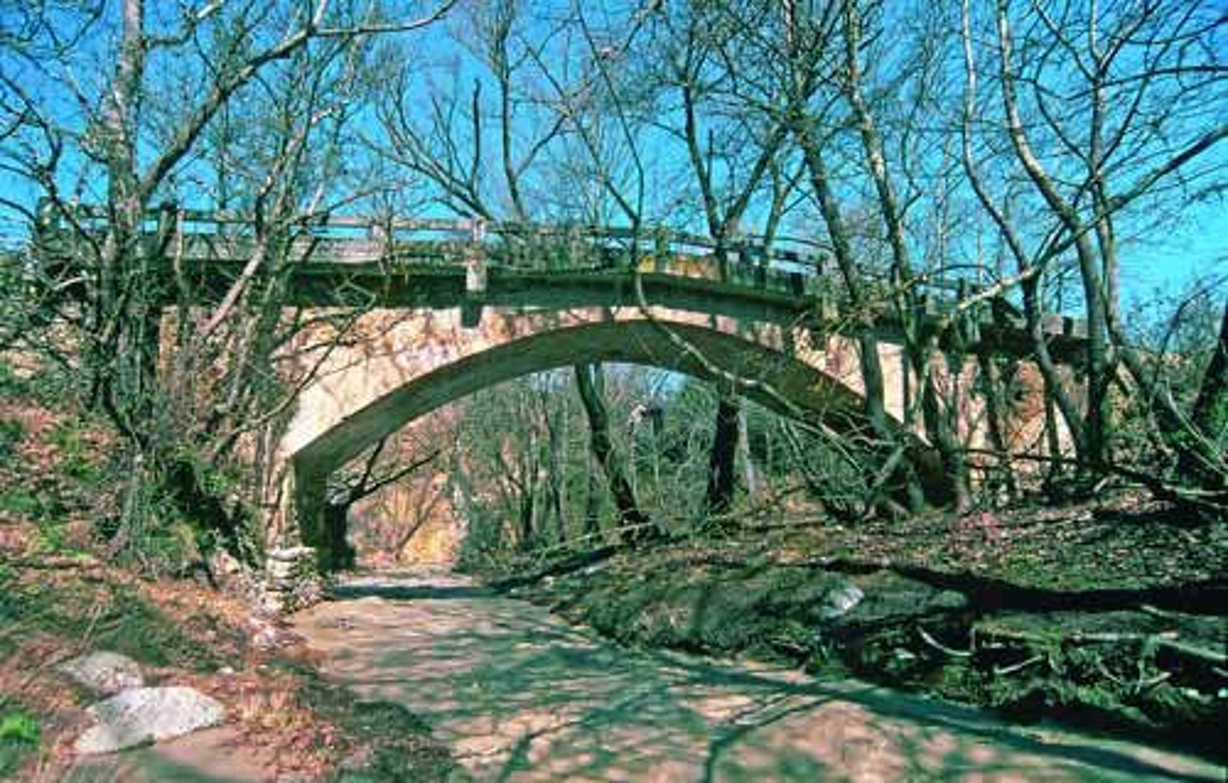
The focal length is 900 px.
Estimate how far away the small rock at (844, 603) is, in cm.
615.4
